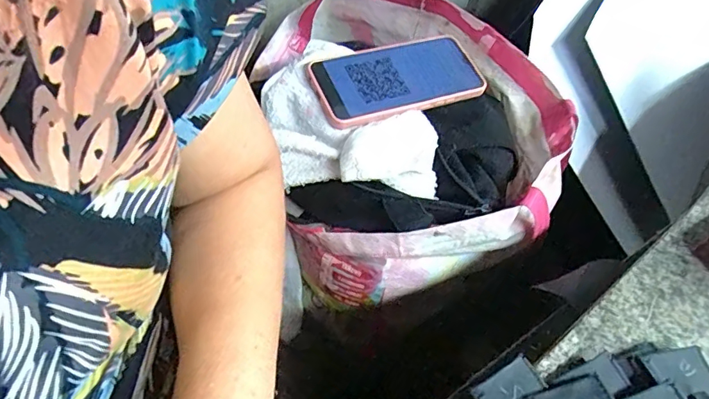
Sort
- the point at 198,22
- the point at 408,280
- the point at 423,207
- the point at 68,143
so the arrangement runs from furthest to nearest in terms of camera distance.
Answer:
the point at 408,280 → the point at 423,207 → the point at 198,22 → the point at 68,143

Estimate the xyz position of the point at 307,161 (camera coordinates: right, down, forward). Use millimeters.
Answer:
(-41, -33, 423)

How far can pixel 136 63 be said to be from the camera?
0.20m

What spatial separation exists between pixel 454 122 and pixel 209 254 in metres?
0.26

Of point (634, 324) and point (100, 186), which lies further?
point (634, 324)

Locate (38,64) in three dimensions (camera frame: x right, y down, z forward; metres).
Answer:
(-0.123, -0.052, 0.187)

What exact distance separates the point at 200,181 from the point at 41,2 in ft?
0.45

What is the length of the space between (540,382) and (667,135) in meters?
0.89

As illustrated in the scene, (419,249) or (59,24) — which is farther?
(419,249)

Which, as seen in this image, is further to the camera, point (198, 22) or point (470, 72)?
point (470, 72)

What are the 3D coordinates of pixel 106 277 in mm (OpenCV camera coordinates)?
(-121, 38, 235)

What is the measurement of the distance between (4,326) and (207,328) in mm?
94

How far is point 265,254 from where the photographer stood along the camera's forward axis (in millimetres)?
316

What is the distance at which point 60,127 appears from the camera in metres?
0.20

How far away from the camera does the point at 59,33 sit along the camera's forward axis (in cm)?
18.6

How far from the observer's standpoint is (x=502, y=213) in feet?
1.28

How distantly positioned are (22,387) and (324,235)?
0.23m

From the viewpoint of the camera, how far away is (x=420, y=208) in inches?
15.55

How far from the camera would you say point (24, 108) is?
0.619ft

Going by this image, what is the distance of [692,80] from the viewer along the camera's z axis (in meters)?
0.87

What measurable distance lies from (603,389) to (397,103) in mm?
283

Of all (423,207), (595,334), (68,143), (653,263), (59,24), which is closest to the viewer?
(59,24)

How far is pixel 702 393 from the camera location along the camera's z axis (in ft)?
0.83
